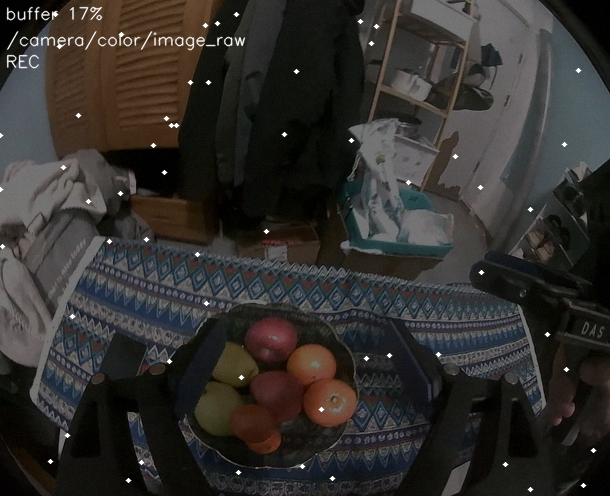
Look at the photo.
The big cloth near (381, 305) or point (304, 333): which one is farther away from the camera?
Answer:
The big cloth near (381, 305)
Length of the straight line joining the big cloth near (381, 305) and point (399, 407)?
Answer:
Approx. 194 mm
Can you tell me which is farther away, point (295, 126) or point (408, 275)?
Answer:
Point (408, 275)
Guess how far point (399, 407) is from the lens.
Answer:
Approx. 293 mm
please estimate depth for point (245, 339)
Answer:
Approx. 306 mm
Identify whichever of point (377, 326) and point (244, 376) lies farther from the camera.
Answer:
Point (377, 326)
